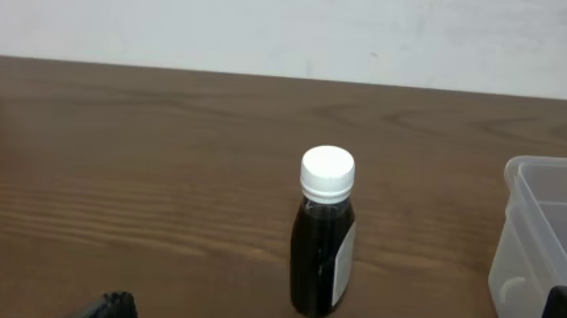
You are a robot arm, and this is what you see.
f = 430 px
What's the grasp width for the dark bottle? I need it in cm. Number only.
3.6
Give me the depth of the dark bottle. I need it in cm. Number only.
24.5
